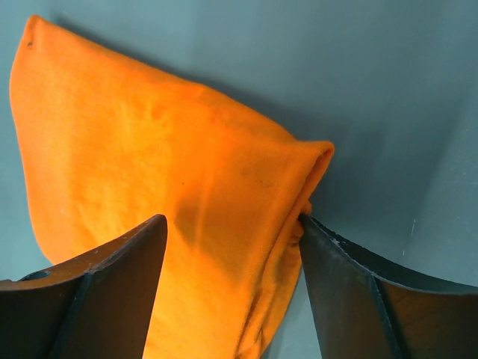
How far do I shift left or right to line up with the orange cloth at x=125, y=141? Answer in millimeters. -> Just about 62 mm left.
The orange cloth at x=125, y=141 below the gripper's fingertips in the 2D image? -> No.
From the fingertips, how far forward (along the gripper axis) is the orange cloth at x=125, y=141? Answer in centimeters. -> 4.6 cm more.
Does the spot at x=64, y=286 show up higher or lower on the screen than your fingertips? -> In the 2D image, the spot at x=64, y=286 appears lower than the fingertips.
